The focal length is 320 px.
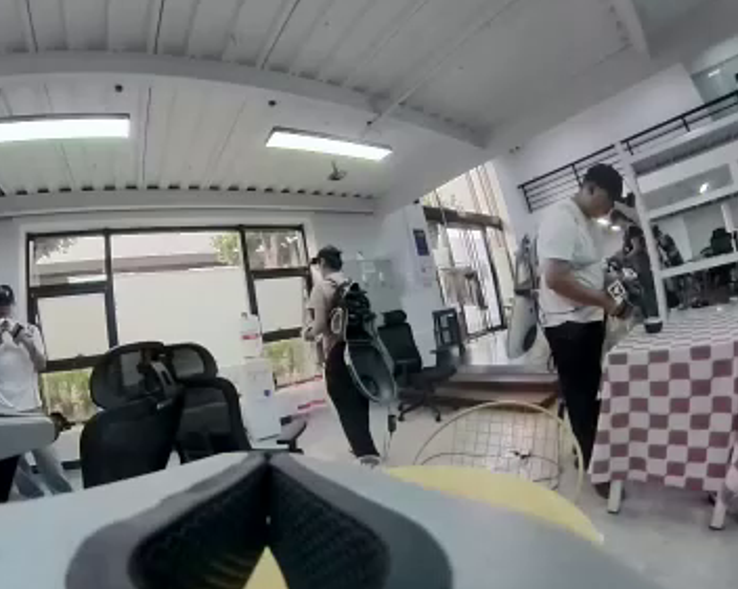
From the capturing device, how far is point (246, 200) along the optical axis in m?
3.664

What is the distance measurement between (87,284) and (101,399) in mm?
3178

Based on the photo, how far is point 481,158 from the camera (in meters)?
3.874

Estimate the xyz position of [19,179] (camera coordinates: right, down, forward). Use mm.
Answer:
(-3289, -1221, 1753)

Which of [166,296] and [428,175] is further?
[428,175]

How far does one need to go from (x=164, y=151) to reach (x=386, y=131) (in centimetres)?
228.8

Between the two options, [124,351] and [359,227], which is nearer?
[124,351]

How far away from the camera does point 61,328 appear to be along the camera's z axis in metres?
2.385

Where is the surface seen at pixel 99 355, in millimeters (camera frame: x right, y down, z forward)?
(-2940, 710, 2629)

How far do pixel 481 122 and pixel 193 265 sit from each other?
385.2 cm

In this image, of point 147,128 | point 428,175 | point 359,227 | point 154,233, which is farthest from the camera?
point 359,227

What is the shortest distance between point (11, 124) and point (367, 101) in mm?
2671

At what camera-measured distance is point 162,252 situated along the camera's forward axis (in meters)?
3.293

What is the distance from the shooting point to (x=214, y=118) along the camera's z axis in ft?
7.360

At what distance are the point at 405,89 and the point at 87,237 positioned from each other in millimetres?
3795

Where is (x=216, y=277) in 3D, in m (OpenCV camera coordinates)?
(-1.917, -0.225, 3.708)

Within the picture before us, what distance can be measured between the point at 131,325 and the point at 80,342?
0.630 meters

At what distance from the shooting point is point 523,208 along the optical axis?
683.9 centimetres

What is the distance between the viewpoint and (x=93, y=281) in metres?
2.670

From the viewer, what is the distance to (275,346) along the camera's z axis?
160.12 inches

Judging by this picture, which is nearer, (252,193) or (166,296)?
(166,296)

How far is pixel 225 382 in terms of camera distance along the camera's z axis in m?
1.044

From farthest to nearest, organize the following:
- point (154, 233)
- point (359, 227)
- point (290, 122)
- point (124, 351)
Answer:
point (359, 227), point (154, 233), point (290, 122), point (124, 351)
